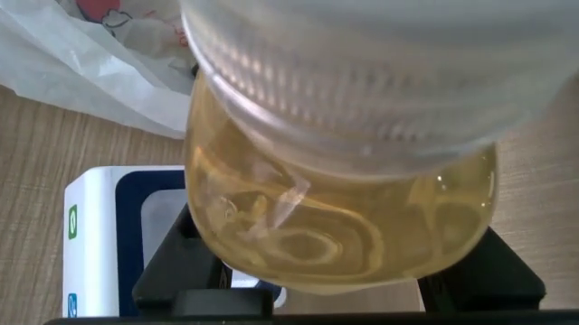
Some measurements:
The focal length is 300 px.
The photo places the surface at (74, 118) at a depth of 195 millimetres.
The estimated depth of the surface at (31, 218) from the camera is 168 millimetres.
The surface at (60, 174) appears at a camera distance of 182 millimetres.
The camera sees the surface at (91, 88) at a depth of 181 millimetres.
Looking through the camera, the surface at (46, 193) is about 175 millimetres away.
